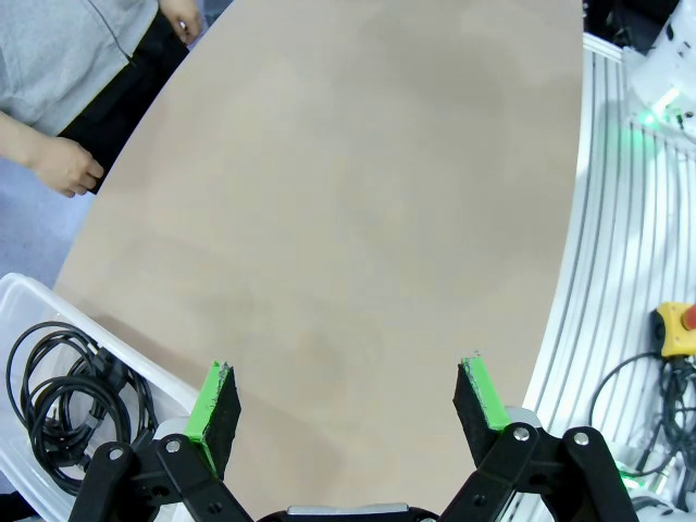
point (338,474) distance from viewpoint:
35 centimetres.
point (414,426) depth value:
36 centimetres.
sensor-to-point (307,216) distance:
43 centimetres.
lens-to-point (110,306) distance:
43 centimetres.
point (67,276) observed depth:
45 centimetres.
